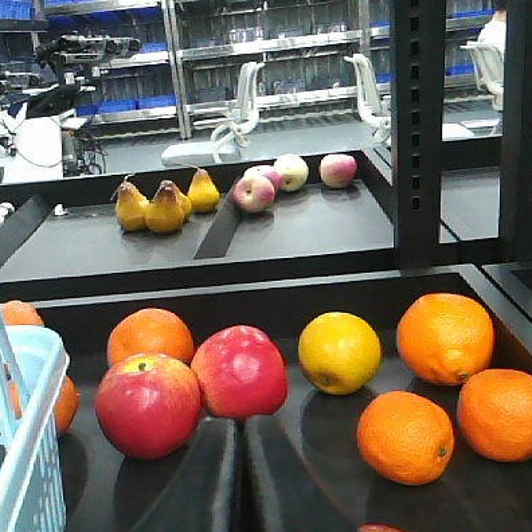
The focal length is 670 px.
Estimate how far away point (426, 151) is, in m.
0.772
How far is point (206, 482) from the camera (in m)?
0.092
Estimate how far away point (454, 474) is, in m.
0.550
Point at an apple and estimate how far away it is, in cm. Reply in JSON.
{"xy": [149, 396], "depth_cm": 58.2}
